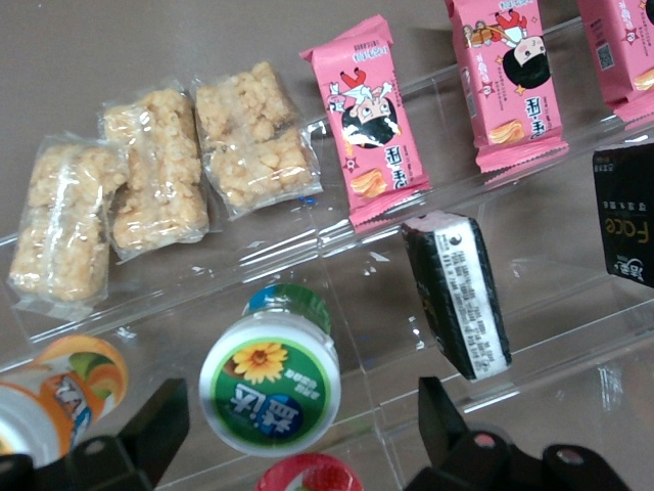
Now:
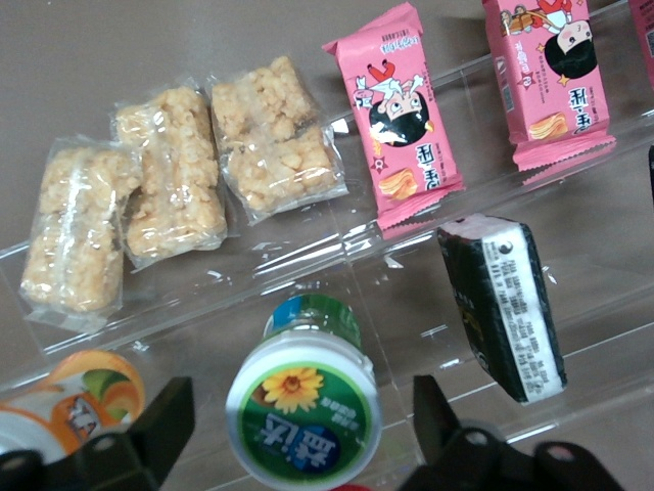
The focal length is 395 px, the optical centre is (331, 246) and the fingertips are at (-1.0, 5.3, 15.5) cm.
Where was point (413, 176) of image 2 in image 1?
[382, 176]
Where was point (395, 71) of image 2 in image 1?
[366, 78]
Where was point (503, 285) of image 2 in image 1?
[453, 273]
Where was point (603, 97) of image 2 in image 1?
[556, 106]
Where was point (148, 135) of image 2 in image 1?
[134, 134]
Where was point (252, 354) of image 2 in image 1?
[226, 332]
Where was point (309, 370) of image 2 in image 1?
[275, 345]
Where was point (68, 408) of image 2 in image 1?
[56, 385]
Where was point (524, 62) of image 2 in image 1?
[484, 73]
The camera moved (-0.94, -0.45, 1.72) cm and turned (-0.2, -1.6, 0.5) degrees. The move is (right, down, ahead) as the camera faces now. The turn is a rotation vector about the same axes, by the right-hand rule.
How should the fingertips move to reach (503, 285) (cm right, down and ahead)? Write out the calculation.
In image 1: (453, 273)
Lens distortion: small
Corrected for the turn = (453, 273) rotated by (0.2, 1.6, -0.5) degrees = (465, 271)
Parallax in x = 465 − 503 = -38 px
Pixels from centre = 465 − 331 = 134 px
Depth = (focal length × move right − pixels from centre × move ahead) ÷ parallax = (395 × (-0.94) − 134 × 1.72) ÷ (-38) = (-371.3 − 230.48) ÷ (-38) = -601.78 ÷ (-38) = 15.8 cm
Right of the camera = (x − centre x) × depth ÷ focal length = (503 − 331) × 15.8 ÷ 395 = 6.9 cm
Down from the camera = (y − centre y) × depth ÷ focal length = (285 − 246) × 15.8 ÷ 395 = 1.6 cm
Offset = (right, down, depth) − fingertips = (6.9, 1.6, 15.8) − (-1.0, 5.3, 15.5) = (7.9, -3.7, 0.3) cm
If I closed now, would that point be between the fingertips? no
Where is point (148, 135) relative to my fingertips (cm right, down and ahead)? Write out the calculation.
In image 1: (134, 134)
Lens distortion: small
Corrected for the turn = (134, 134) rotated by (0.2, 1.6, -0.5) degrees = (146, 136)
Parallax in x = 146 − 148 = -2 px, too small to triangulate
Depth by eye ≈ 25.7 cm
Right of the camera = (x − centre x) × depth ÷ focal length = (148 − 331) × 25.7 ÷ 395 = -11.9 cm
Down from the camera = (y − centre y) × depth ÷ focal length = (135 − 246) × 25.7 ÷ 395 = -7.2 cm
Offset = (right, down, depth) − fingertips = (-11.9, -7.2, 25.7) − (-1.0, 5.3, 15.5) = (-10.9, -12.5, 10.2) cm
If I closed now, would that point be between the fingertips? no
